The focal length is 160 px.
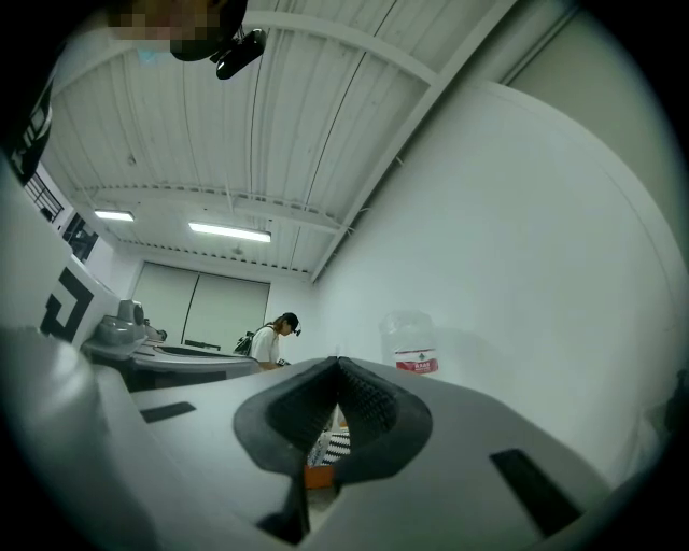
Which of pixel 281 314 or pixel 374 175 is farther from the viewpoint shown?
pixel 281 314

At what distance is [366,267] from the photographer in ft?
5.630

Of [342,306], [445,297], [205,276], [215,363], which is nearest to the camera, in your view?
[215,363]

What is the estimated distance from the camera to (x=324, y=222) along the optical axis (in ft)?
7.093

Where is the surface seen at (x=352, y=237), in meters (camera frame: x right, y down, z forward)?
(0.124, -0.569, 2.268)

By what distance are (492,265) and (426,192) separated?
0.721 meters

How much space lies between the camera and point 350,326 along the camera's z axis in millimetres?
1824

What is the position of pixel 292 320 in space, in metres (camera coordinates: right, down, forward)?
(-0.539, 0.449, 1.631)

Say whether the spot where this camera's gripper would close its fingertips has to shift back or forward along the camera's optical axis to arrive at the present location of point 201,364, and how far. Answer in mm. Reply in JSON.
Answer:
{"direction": "back", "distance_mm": 21}

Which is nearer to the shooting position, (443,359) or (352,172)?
(443,359)

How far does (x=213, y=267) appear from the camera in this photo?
10.240 feet

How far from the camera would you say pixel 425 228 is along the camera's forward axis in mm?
1006

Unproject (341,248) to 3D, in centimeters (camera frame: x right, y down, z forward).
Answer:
(-3.3, -47.6, 261.2)

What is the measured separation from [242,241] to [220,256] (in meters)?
1.024

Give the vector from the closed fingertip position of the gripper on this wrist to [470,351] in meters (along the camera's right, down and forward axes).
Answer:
(0.582, 0.282, 0.483)

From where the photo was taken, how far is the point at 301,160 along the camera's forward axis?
4.826 ft

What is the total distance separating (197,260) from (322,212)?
319.6cm

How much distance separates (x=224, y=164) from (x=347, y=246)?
192.0cm

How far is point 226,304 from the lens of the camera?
10.066ft

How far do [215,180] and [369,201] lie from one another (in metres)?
1.948

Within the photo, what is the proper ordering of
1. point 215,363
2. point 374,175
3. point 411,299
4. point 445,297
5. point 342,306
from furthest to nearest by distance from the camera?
point 342,306 > point 374,175 > point 411,299 > point 445,297 > point 215,363

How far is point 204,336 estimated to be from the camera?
8.570 feet

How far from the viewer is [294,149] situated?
134.2 centimetres

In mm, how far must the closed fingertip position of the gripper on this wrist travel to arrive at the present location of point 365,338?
1479

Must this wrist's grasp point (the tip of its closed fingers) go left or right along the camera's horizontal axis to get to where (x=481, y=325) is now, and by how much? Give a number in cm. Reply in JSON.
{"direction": "right", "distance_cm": 61.4}

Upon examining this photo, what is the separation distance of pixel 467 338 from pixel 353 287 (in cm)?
139.6
